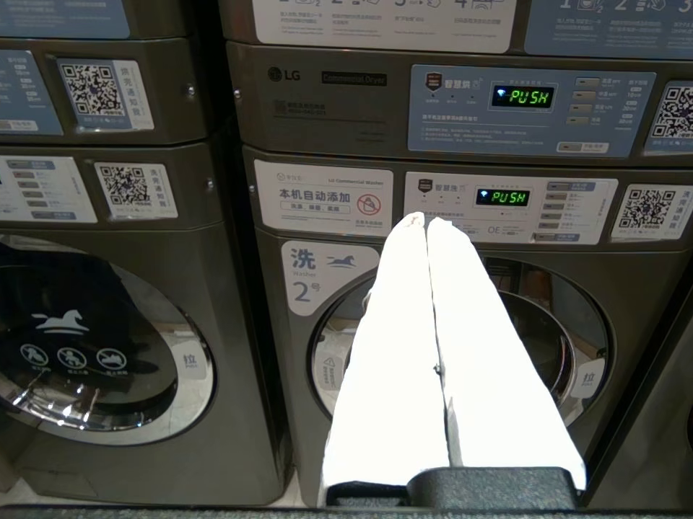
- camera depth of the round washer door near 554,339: 0.784 m
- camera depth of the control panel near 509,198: 0.621 m
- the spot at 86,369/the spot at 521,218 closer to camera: the spot at 521,218
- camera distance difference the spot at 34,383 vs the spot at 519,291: 0.272 m
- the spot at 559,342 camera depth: 0.787 m
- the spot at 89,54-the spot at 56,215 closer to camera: the spot at 89,54
